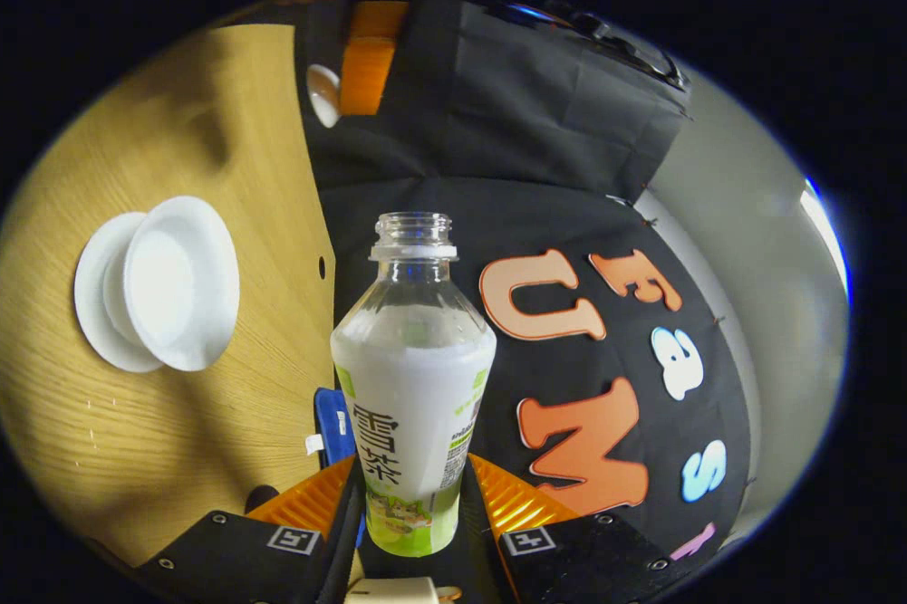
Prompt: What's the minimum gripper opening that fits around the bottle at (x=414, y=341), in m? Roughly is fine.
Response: ~0.05 meters.

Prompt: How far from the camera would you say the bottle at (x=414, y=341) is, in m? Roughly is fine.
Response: ~0.08 meters.

